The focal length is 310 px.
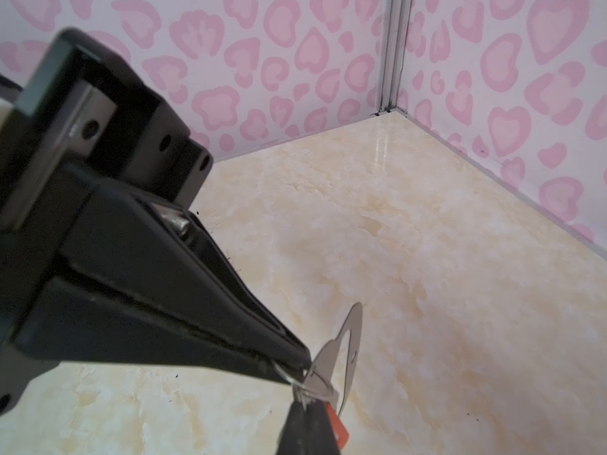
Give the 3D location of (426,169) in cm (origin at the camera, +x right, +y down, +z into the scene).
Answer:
(20.5, -8.8, 51.5)

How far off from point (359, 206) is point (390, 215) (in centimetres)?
4.7

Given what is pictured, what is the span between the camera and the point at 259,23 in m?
0.559

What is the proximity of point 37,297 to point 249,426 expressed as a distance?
0.247 metres

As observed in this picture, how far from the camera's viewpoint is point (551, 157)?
429 mm

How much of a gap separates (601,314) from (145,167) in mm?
439

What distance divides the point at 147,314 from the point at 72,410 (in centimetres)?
31.0

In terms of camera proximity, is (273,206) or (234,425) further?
(273,206)

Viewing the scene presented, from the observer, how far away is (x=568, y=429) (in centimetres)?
25.0

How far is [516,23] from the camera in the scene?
16.99 inches

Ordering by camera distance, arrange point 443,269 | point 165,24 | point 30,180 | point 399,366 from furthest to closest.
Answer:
point 165,24 > point 443,269 > point 399,366 > point 30,180

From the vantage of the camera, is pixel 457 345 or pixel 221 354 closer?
pixel 221 354

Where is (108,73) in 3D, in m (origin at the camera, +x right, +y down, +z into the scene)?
(-0.053, -0.039, 0.086)

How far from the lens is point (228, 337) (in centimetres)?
9.2

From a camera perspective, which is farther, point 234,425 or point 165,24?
point 165,24

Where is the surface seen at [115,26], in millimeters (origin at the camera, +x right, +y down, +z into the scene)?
(-292, -290, 493)

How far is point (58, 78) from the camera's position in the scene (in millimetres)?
81

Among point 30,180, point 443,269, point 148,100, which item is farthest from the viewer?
point 443,269

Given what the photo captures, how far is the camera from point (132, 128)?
0.100 meters

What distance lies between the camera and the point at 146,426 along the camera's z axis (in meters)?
0.276

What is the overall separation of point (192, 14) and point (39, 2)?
0.205m

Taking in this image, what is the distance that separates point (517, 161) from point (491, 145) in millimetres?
51

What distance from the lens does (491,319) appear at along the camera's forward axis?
1.062ft
